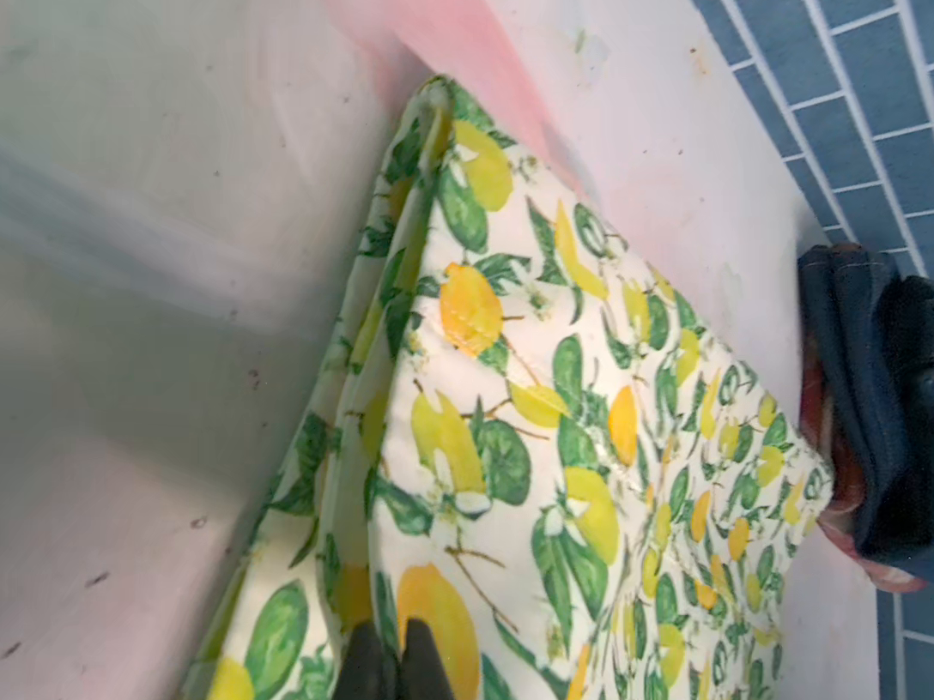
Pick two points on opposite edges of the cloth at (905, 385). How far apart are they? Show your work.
Actual size ≈ 20.7 cm
Edge pixels: (871, 559), (927, 281)
Size in the image = √((927 - 871)² + (559 - 281)²) = 284 px
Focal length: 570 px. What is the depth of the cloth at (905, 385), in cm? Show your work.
Depth = focal length · actual size / size in the image = 570 · 20.7 / 284 = 41.5 cm
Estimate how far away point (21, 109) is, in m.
0.117
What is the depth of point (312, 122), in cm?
16.5
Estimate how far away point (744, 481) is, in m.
0.302
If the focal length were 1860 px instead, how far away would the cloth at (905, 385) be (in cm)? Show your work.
Depth = focal length · actual size / size in the image = 1860 · 20.7 / 284 = 135.6 cm
